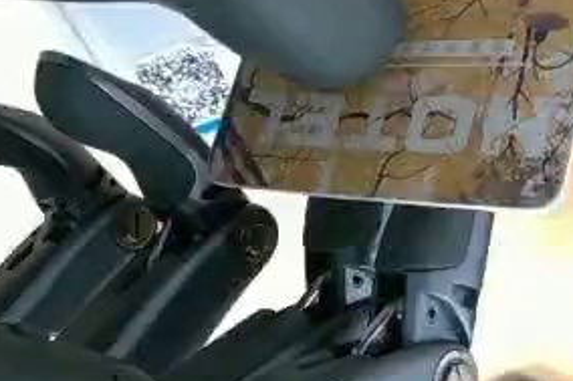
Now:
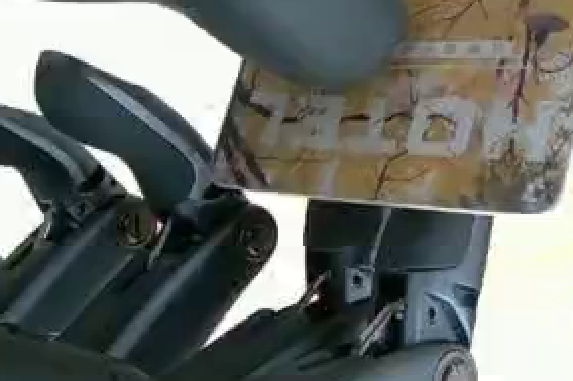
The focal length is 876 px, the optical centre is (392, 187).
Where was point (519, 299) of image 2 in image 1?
hidden
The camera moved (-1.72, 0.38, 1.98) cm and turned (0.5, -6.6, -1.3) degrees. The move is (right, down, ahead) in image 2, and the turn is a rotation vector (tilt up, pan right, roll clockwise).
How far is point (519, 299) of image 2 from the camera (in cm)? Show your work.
In image 1: hidden, so can't triangulate
Estimated depth ≈ 31.7 cm
